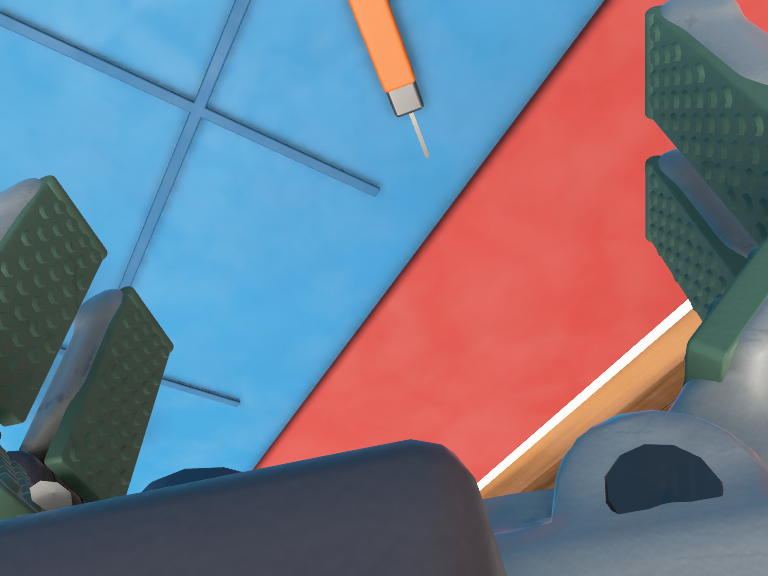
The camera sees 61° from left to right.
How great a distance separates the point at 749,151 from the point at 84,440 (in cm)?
11.8

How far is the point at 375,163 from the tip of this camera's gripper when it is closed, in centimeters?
21.0

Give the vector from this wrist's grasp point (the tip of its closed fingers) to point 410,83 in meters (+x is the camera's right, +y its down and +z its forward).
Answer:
(0.016, -0.079, 0.170)

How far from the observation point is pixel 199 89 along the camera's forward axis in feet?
1.005

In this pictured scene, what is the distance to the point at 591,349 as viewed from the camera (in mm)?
431

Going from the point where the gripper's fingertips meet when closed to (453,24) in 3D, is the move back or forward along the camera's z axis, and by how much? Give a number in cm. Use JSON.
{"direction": "forward", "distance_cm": 16.0}

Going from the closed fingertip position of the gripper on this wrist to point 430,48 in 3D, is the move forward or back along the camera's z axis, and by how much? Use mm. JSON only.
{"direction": "forward", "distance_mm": 166}

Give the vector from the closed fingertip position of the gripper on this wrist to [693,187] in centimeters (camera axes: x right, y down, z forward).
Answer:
(6.0, -0.1, -1.6)

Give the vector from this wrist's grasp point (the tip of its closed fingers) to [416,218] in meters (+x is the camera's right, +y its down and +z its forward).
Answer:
(0.022, -0.022, 0.229)

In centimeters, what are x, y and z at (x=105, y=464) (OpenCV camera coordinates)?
(-5.3, 3.4, 12.3)

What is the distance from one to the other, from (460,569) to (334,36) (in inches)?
11.77

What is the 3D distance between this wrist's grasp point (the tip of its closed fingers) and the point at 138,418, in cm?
6.5

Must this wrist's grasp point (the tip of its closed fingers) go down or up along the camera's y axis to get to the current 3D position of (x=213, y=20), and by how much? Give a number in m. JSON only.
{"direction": "up", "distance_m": 0.102}

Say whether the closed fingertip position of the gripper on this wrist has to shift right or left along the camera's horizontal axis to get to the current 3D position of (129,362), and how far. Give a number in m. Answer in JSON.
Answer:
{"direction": "left", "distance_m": 0.050}

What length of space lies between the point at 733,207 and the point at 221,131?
0.893ft

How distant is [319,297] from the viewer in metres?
0.400

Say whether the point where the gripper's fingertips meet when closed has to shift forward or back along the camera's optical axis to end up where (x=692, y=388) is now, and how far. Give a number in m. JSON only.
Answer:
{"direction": "back", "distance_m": 0.074}

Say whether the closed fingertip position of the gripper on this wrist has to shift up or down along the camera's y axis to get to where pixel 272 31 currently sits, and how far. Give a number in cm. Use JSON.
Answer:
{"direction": "up", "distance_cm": 9.9}

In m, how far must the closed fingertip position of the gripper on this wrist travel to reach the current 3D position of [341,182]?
0.216

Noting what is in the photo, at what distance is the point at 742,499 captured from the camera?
4.6 centimetres
